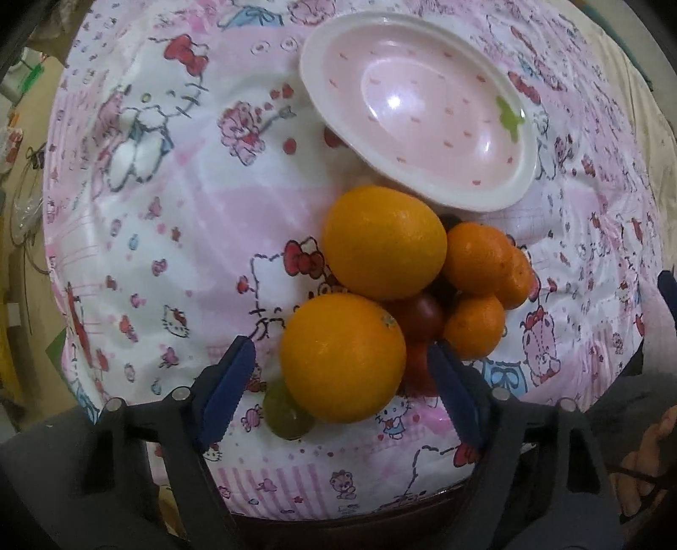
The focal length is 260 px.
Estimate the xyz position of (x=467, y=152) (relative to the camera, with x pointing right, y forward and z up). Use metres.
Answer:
(0.099, 0.171, 0.093)

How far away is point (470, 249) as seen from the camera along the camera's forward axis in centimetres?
12.1

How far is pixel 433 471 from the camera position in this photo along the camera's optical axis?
0.436ft

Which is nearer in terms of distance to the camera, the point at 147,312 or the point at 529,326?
the point at 147,312

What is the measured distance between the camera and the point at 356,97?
0.509 ft

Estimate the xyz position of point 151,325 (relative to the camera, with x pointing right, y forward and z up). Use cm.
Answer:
(-10.1, 11.1, -2.9)

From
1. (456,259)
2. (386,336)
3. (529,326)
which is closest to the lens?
(386,336)

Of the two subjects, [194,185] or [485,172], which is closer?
[194,185]

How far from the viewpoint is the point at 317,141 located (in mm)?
144

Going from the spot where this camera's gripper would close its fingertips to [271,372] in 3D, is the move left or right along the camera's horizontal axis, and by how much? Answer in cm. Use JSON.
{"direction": "left", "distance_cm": 3.7}

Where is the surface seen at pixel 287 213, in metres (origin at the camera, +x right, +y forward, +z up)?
(-0.028, 0.133, 0.030)

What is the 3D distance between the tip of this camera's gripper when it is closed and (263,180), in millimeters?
94

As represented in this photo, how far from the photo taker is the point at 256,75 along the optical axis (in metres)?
0.136

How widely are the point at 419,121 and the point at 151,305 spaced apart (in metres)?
0.213

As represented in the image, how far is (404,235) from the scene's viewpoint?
4.37 inches

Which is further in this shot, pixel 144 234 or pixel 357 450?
pixel 357 450

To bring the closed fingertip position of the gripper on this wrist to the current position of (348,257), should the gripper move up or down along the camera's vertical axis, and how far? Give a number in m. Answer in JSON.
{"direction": "up", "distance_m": 0.041}

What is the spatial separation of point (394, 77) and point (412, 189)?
0.383 ft

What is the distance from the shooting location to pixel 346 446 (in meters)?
0.130

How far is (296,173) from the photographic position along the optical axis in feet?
0.451

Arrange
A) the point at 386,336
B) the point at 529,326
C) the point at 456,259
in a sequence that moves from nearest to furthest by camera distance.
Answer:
the point at 386,336
the point at 456,259
the point at 529,326

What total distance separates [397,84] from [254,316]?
0.196m

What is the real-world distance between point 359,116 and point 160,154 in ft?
0.419

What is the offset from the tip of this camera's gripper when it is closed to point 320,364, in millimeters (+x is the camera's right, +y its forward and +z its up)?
(-7, -42, 2)

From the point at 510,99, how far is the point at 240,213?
9.78 inches

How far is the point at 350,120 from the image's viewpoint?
0.475ft

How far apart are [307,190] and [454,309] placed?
0.106 meters
